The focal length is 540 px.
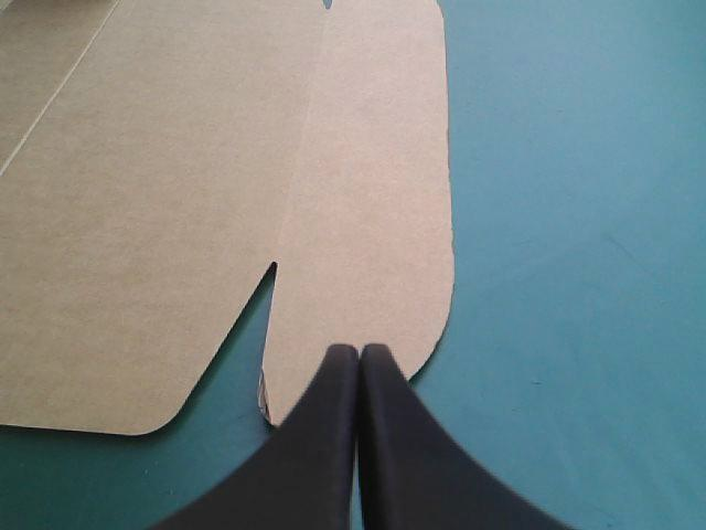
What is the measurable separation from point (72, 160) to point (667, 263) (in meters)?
0.362

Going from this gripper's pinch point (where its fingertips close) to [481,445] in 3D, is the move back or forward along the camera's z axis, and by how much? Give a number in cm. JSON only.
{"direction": "forward", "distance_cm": 12.3}

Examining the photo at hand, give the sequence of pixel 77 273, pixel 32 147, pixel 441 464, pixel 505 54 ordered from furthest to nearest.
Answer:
pixel 505 54
pixel 32 147
pixel 77 273
pixel 441 464

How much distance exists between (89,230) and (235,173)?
90 mm

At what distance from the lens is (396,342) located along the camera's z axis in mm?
274

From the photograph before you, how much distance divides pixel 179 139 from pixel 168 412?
186mm

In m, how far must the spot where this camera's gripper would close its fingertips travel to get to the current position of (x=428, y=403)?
0.146

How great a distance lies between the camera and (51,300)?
0.921ft

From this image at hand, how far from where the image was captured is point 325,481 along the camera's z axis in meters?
0.069

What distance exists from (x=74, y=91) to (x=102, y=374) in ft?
0.738

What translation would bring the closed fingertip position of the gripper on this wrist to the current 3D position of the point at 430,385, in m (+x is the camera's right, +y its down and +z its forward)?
(0.037, 0.038, 0.140)

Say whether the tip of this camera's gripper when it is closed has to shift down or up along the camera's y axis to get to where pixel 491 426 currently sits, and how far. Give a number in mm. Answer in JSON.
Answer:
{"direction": "down", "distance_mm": 54}

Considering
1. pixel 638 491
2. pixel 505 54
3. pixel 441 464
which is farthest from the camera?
pixel 505 54

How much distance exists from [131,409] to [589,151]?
319 mm

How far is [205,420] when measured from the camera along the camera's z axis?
24.8 cm

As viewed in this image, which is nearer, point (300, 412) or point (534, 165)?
point (300, 412)

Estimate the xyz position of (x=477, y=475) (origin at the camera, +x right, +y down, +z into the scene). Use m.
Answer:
(0.016, 0.031, 0.072)

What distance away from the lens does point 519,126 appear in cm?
38.6

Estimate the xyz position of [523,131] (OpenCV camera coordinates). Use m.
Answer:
(0.120, -0.075, 0.383)

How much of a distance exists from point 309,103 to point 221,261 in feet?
0.488

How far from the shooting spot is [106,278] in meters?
0.290

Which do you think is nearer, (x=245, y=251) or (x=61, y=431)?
(x=61, y=431)

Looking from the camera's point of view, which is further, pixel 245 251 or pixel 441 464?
pixel 245 251

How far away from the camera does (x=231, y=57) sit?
42.1 centimetres

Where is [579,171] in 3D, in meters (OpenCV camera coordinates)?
(0.149, -0.044, 0.359)

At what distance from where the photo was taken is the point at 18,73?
395 mm

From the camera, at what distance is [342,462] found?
0.075 m
